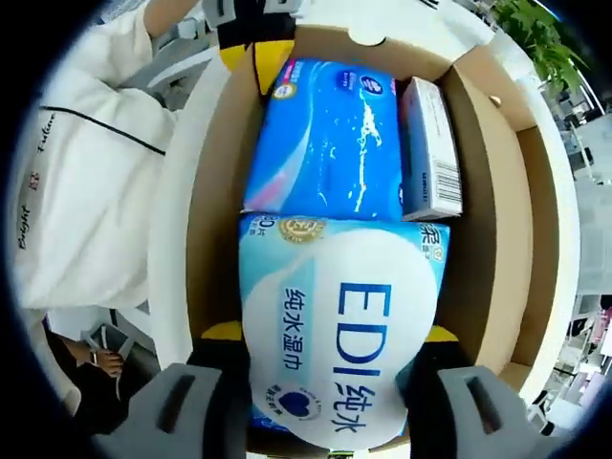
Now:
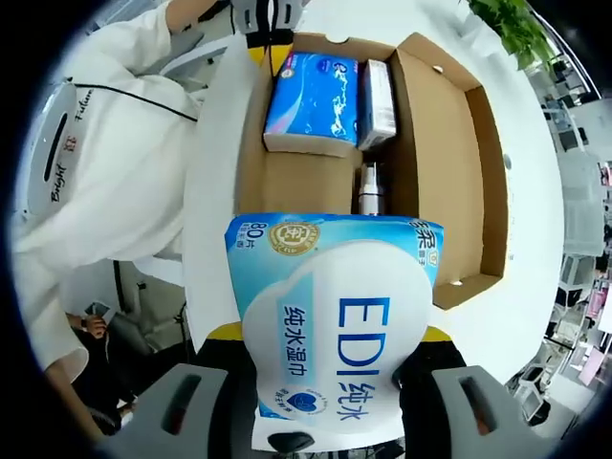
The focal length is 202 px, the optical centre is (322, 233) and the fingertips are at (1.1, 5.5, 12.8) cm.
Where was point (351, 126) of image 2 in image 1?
[395, 197]
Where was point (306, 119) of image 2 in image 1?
[317, 181]
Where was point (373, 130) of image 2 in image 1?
[430, 208]
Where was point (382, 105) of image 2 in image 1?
[442, 159]
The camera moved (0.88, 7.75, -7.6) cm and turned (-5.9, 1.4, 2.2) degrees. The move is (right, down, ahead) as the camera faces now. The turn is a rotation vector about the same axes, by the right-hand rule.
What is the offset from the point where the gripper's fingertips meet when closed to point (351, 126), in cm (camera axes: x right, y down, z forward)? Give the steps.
Same point in image 1: (395, 197)
Lens distortion: too large to triangulate
Depth by eye ≈ 19.0 cm
Right of the camera ≈ 3.0 cm
Down from the camera ≈ -11.2 cm
Offset = (right, down, depth) − fingertips = (3.0, -11.2, 19.0) − (1.1, 5.5, 12.8) = (1.9, -16.7, 6.2) cm
If I closed now, would that point be between the fingertips? no
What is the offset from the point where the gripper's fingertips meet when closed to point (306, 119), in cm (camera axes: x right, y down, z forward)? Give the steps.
Same point in image 1: (317, 181)
Lens distortion: too large to triangulate
Depth by eye ≈ 18.2 cm
Right of the camera ≈ -1.7 cm
Down from the camera ≈ -11.7 cm
Offset = (right, down, depth) − fingertips = (-1.7, -11.7, 18.2) − (1.1, 5.5, 12.8) = (-2.8, -17.2, 5.4) cm
If I closed now, would that point be between the fingertips? no
